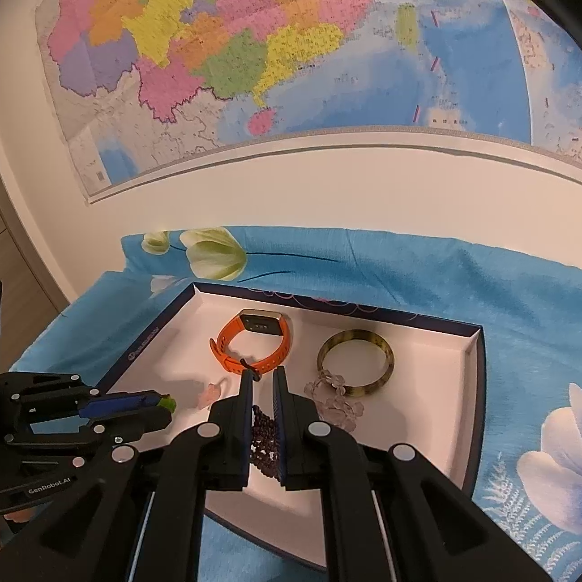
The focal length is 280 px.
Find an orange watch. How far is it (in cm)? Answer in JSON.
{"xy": [250, 320], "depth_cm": 25.4}
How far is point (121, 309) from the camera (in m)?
0.367
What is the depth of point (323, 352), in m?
0.216
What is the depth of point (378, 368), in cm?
19.6
